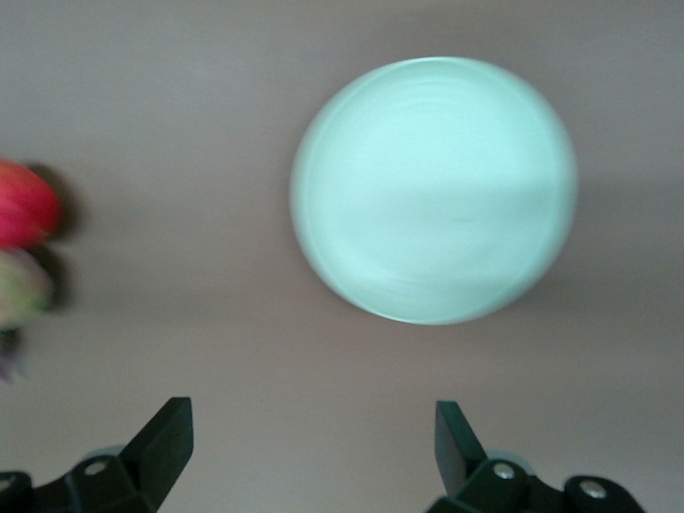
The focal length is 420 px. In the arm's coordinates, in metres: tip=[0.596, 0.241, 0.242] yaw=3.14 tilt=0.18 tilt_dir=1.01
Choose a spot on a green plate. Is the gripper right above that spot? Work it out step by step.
Green plate: pixel (433, 189)
Spot straight below the gripper: (354, 256)
Offset right in the image: about 0.071 m
Offset up in the image: about 0.061 m
Image right, in the arm's axes = (cos(yaw), sin(yaw)) = (cos(3.14), sin(3.14)) = (-1.000, 0.002)
Image up, in the arm's axes = (-sin(yaw), cos(yaw)) = (-0.002, -1.000)
Move = offset right * image right + offset up * image up = 0.071 * (-1.000, 0.002) + 0.061 * (-0.002, -1.000) = (-0.071, -0.061) m
Target = tip + move = (0.596, 0.241) + (-0.071, -0.061) = (0.525, 0.180) m
Distance to move = sqrt((-0.071)^2 + (-0.061)^2) = 0.094 m
Lined up (within 0.02 m)? 0.094 >= 0.02, so no
